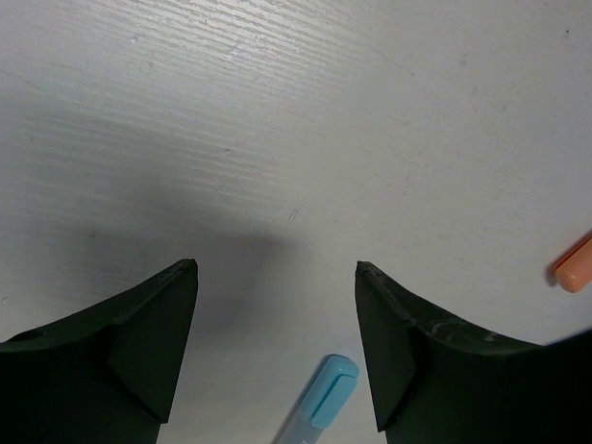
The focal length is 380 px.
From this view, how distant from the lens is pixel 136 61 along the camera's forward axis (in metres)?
0.16

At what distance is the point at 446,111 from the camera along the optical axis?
210 millimetres

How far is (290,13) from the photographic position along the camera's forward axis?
169 mm

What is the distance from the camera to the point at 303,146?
7.52 inches

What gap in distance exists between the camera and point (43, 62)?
0.480ft

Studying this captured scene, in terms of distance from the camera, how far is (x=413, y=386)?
8.0 cm

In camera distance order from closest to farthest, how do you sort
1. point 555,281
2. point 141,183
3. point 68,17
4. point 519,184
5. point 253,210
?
point 68,17
point 141,183
point 253,210
point 519,184
point 555,281

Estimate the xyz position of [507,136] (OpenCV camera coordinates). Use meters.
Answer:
(0.128, -0.051, 0.230)

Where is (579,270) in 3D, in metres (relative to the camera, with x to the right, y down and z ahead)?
(0.204, 0.035, 0.272)

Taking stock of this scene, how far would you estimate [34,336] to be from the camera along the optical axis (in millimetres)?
72

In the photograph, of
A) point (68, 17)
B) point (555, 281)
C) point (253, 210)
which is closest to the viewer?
point (68, 17)

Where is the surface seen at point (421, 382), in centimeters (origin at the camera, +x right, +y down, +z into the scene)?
(2.5, 3.2, 7.6)

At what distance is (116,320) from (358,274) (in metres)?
0.09

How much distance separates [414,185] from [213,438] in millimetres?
201

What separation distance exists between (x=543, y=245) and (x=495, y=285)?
1.79 inches

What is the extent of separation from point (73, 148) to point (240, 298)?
0.361 feet

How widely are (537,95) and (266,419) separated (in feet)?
0.86

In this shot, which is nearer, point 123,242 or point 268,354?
point 123,242

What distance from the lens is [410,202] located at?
22.3cm

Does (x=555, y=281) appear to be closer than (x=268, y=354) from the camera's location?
No

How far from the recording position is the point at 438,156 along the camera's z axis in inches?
8.60

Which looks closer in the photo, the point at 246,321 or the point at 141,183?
the point at 141,183

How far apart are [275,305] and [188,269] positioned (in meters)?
0.09
